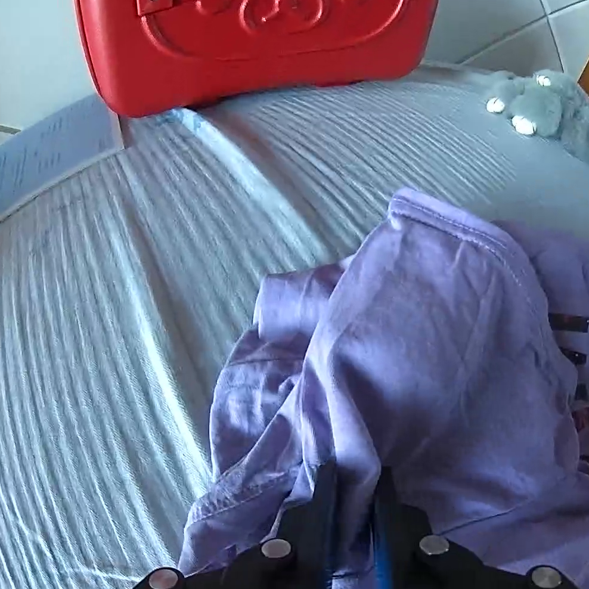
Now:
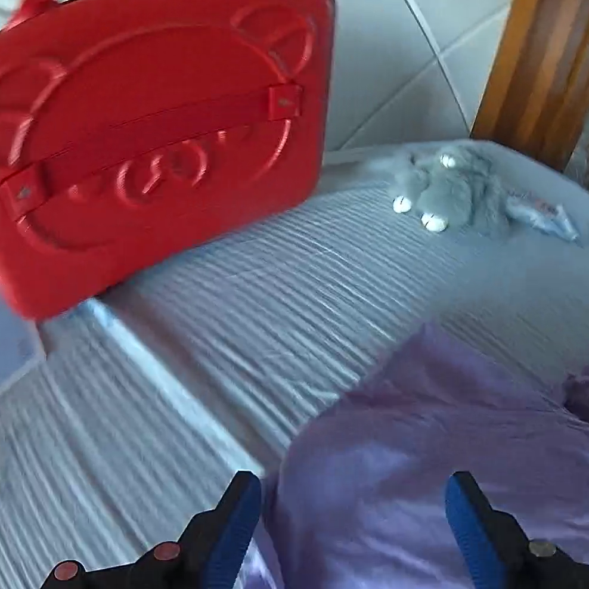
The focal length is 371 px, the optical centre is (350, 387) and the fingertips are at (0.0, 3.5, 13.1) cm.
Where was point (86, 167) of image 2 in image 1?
out of view
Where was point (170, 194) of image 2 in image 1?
[285, 29]
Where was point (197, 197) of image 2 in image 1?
[309, 40]
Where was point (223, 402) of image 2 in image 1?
[292, 186]
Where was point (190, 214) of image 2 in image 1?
[299, 53]
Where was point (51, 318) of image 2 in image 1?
[141, 118]
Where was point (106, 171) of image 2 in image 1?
out of view
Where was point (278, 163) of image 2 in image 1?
[387, 31]
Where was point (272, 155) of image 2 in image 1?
[383, 24]
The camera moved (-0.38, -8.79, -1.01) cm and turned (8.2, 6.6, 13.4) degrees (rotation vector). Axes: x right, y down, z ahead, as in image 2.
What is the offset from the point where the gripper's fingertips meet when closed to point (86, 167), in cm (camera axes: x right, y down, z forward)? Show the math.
Match in image 1: out of view, so can't triangulate
Estimated depth ≈ 15.3 cm
Right of the camera ≈ -16.3 cm
Down from the camera ≈ -13.6 cm
Offset = (right, down, depth) − fingertips = (-16.3, -13.6, 15.3) − (0.0, 3.5, 13.1) = (-16.3, -17.1, 2.2) cm
Between the fingers? no
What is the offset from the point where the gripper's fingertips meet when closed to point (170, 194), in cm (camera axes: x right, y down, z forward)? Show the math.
Match in image 1: (285, 29)
Lens distortion: too large to triangulate
Estimated depth ≈ 21.5 cm
Right of the camera ≈ -12.8 cm
Down from the camera ≈ -13.8 cm
Offset = (right, down, depth) − fingertips = (-12.8, -13.8, 21.5) − (0.0, 3.5, 13.1) = (-12.8, -17.3, 8.4) cm
Between the fingers? no
